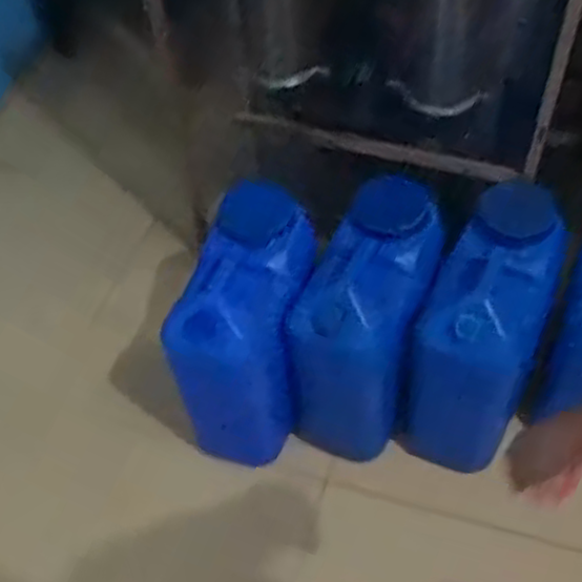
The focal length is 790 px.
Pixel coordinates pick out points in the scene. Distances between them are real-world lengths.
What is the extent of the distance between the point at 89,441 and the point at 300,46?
0.821 m

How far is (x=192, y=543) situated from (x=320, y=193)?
0.719 m

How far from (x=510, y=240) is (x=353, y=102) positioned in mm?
338

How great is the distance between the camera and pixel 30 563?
57.32 inches

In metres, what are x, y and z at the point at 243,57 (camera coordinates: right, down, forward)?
(-0.075, -0.367, 1.312)

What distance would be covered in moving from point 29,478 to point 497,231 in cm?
97.7

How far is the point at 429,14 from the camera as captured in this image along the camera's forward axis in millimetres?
1237

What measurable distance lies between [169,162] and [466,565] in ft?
3.332

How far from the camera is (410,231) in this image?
1.200 meters

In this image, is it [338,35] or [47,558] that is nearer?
[338,35]

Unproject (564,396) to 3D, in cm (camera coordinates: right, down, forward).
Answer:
(43.9, 16.9, 124.1)

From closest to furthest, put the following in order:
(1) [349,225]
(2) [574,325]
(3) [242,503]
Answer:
(2) [574,325]
(1) [349,225]
(3) [242,503]

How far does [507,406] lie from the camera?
1264mm

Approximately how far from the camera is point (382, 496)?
1354 millimetres

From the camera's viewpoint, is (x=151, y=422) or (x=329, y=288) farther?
(x=151, y=422)

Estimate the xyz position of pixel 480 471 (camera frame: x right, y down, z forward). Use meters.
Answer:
(0.339, 0.321, 1.370)

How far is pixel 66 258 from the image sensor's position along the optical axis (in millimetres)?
1507

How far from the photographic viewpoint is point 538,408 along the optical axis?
4.124 ft

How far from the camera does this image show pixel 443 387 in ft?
4.105

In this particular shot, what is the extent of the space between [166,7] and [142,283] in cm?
48.8

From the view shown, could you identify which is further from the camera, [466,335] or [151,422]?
[151,422]

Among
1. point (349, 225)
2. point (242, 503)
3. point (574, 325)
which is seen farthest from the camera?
point (242, 503)

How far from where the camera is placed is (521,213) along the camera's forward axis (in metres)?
1.204
